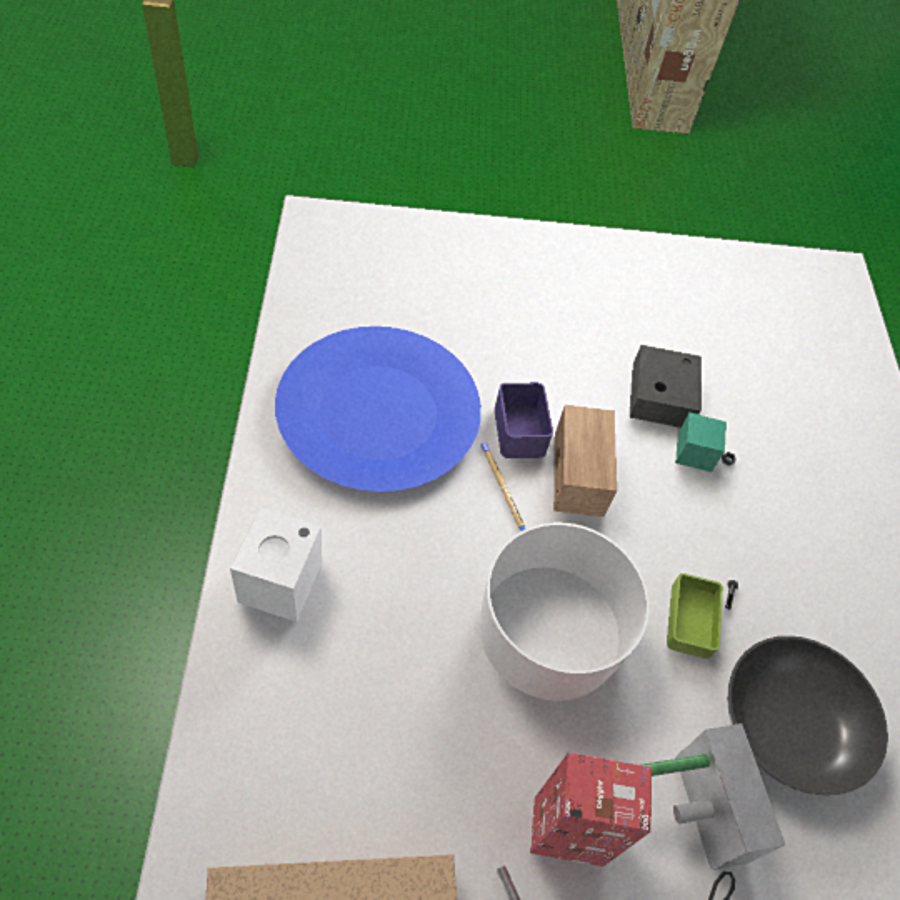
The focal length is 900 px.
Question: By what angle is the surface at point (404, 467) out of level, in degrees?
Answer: approximately 18 deg

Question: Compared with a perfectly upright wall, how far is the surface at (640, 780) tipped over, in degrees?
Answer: approximately 90 deg

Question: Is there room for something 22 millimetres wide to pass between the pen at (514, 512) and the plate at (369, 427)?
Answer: nope

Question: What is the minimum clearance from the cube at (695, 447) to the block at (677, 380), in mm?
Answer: approximately 9 millimetres

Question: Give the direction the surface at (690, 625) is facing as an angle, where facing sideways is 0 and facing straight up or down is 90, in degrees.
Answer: approximately 90 deg

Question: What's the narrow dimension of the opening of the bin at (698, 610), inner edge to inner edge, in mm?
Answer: approximately 39 millimetres

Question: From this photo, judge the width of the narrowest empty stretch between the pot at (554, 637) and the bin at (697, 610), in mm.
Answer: approximately 42 millimetres

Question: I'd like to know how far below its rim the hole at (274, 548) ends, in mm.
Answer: approximately 5 millimetres

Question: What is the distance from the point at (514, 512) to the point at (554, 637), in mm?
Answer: approximately 133 millimetres

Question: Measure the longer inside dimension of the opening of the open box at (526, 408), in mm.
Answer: approximately 66 millimetres

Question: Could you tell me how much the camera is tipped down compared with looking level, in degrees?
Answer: approximately 55 deg

